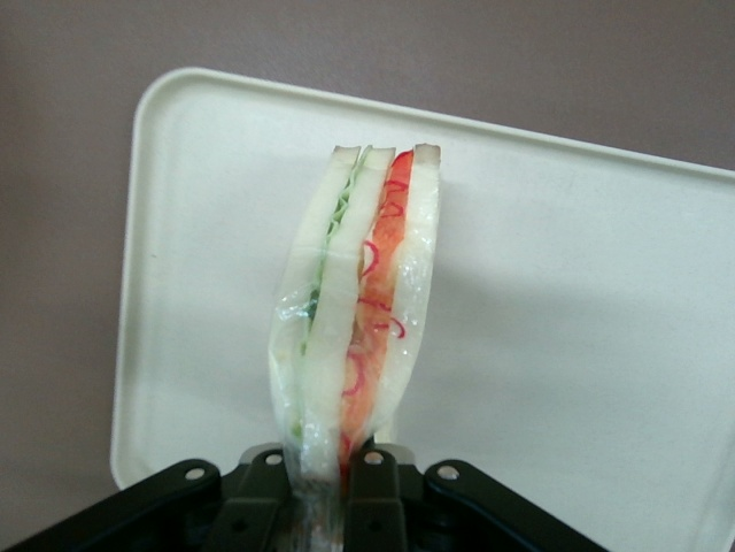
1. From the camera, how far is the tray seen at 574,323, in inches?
~9.9 in.
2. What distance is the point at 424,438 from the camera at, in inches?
~10.7 in.
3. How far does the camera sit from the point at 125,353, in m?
~0.269 m.
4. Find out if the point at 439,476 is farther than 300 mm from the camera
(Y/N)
N.
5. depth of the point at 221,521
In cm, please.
~8.7 cm.
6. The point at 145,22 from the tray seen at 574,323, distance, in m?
~0.286 m.
